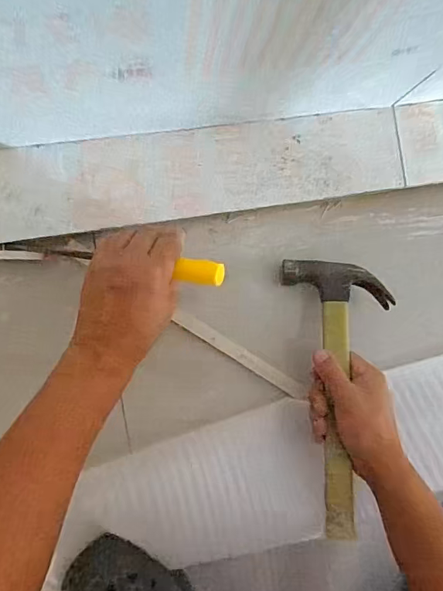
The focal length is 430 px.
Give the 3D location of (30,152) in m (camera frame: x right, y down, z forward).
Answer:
(-0.192, -0.144, 0.436)

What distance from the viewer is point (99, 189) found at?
458mm

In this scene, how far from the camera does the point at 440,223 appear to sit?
54.1cm

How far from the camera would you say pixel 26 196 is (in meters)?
0.444

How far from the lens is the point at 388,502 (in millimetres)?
417

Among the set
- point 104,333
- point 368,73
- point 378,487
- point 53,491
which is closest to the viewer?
point 53,491

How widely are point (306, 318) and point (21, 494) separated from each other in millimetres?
326

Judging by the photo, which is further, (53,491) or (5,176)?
(5,176)

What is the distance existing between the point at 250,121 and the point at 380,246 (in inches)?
8.68

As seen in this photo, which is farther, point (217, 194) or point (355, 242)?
point (355, 242)

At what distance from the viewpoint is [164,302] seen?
15.02 inches

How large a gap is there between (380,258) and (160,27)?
355 millimetres

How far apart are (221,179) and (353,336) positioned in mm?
258

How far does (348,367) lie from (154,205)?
0.896 ft

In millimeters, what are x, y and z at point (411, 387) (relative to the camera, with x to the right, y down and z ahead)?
(219, 106, 498)

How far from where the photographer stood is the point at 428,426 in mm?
488

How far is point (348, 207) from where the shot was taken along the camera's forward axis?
1.722 ft

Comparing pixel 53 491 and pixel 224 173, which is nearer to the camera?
pixel 53 491

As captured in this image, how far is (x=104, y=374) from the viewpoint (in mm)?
350

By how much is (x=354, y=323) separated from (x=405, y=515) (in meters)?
0.225

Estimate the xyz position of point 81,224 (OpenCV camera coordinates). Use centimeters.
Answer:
(-14.9, -7.6, 45.9)

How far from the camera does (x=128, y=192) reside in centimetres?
46.3

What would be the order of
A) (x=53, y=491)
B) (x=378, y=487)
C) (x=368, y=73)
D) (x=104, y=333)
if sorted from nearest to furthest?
(x=53, y=491)
(x=104, y=333)
(x=378, y=487)
(x=368, y=73)
